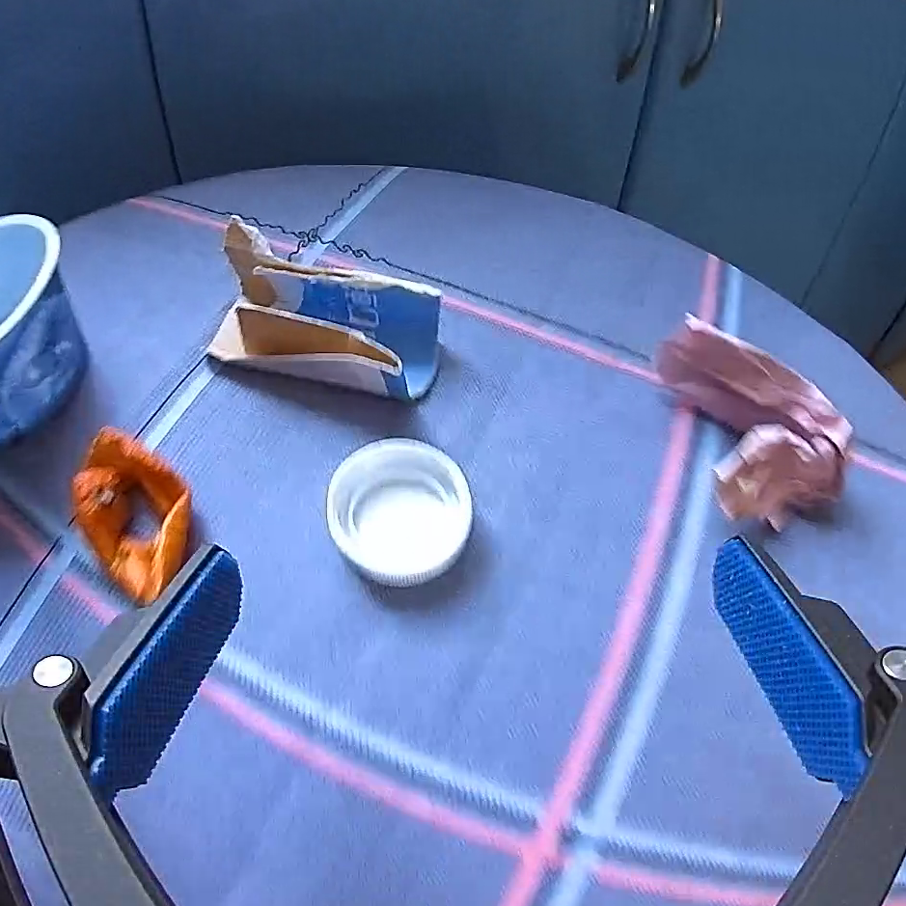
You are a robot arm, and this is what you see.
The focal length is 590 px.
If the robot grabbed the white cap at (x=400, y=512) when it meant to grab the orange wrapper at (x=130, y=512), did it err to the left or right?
Right.
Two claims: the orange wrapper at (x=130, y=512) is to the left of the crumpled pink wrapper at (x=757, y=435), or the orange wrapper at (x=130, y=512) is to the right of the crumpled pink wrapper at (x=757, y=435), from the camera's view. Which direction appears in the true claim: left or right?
Left.
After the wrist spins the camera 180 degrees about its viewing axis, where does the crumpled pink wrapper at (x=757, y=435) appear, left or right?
Left.
